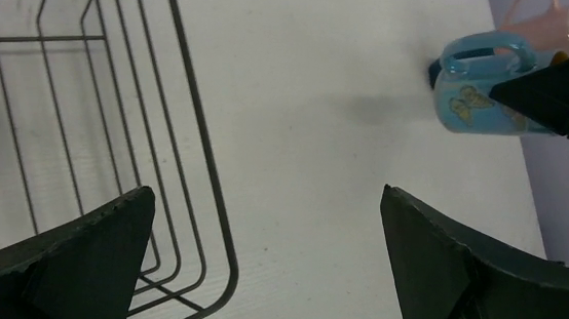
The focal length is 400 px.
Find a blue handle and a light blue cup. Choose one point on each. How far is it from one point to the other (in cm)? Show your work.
Blue handle: pixel (488, 41), depth ≈ 37.2 cm
Light blue cup: pixel (465, 106), depth ≈ 40.2 cm
Gap in the image plane ≈ 5.8 cm
Depth gap = 40.2 − 37.2 = 3.0 cm
Straight-line distance = √(gap in the image plane² + depth gap²) = √(5.8² + 3.0²) = 6.5 cm
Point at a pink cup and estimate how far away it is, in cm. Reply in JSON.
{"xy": [559, 29], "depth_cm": 47.4}
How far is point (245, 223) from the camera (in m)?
0.39
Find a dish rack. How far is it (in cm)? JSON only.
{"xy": [70, 36], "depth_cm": 32.6}
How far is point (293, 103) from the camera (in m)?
0.46
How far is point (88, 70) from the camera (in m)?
0.33
